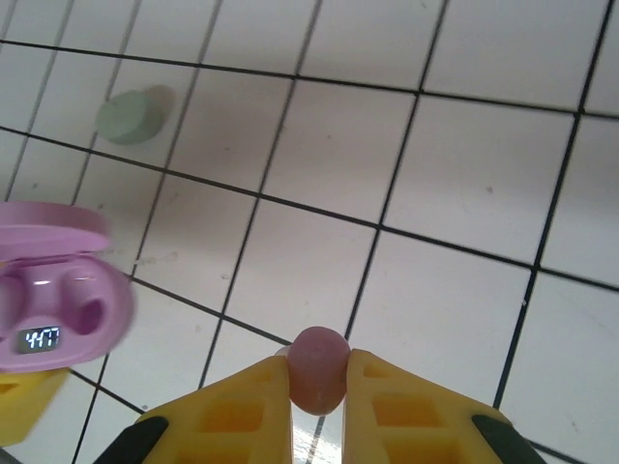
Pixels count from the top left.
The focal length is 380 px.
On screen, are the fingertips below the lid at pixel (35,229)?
Yes.

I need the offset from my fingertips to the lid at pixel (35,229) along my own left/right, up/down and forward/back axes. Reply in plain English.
Head 8.6 cm to the left, 2.3 cm up and 3.6 cm forward.

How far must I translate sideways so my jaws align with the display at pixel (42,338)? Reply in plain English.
Probably 9.5 cm to the left.

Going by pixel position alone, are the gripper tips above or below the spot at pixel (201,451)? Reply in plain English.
The gripper tips appear above the spot at pixel (201,451) in the photo.

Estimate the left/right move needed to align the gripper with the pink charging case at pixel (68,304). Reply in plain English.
Roughly 8.9 cm to the left.

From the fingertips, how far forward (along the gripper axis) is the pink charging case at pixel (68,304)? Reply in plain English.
About 4.3 cm.

